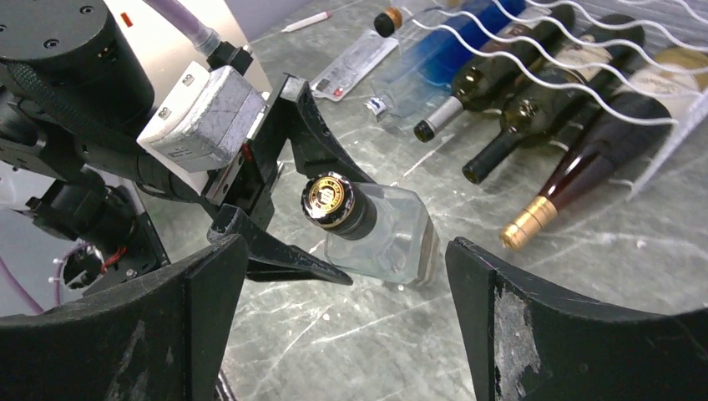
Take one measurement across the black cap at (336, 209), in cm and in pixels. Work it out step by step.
Actual span: about 2.8 cm
Edge pixels: (325, 230), (352, 183)
Span in pixels = sqrt((352 - 325)^2 + (230 - 183)^2) = 54 px
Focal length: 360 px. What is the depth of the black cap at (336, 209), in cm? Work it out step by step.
Distance = focal length * actual span / span in pixels = 360 * 2.8 / 54 = 18.7 cm
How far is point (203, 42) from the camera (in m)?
0.164
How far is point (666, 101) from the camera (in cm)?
38.5
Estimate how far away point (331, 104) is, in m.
0.615
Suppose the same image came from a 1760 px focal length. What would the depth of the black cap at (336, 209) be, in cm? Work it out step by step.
Distance = focal length * actual span / span in pixels = 1760 * 2.8 / 54 = 91.3 cm
